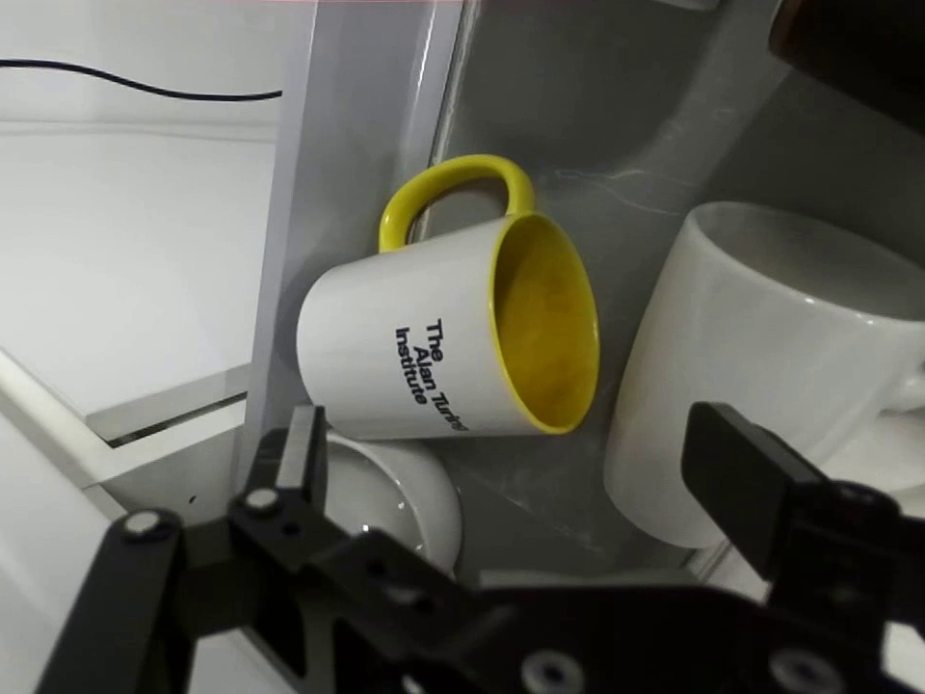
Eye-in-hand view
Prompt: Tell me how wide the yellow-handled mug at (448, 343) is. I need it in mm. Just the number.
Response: 117

